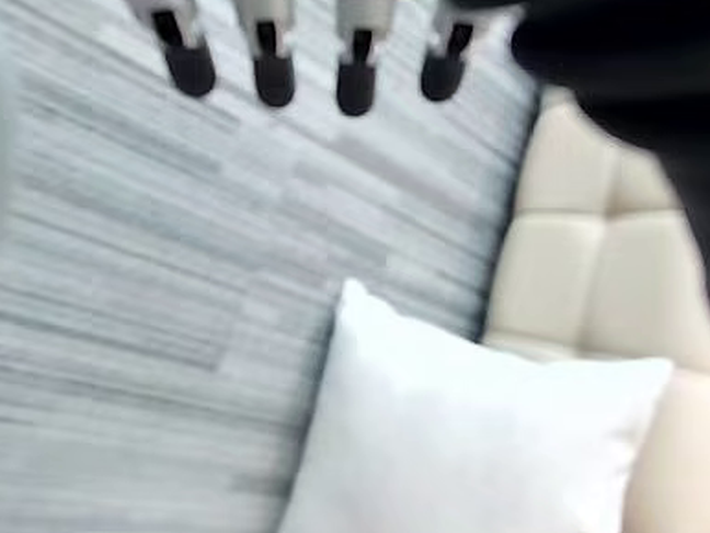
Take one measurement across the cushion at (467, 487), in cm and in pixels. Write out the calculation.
Real size ≈ 33.0 cm
Endpoints: (305, 447), (619, 526)
Size in the image = sqrt((619 - 305)^2 + (526 - 447)^2) = 324 px
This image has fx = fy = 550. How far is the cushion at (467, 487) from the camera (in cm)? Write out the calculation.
Distance = focal length * real size / size in the image = 550 * 33.0 / 324 = 56.0 cm
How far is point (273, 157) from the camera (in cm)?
67.2
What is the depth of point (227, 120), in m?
0.64
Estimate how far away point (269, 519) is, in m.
0.64
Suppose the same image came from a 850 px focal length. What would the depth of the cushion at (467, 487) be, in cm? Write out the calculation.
Distance = focal length * real size / size in the image = 850 * 33.0 / 324 = 86.6 cm
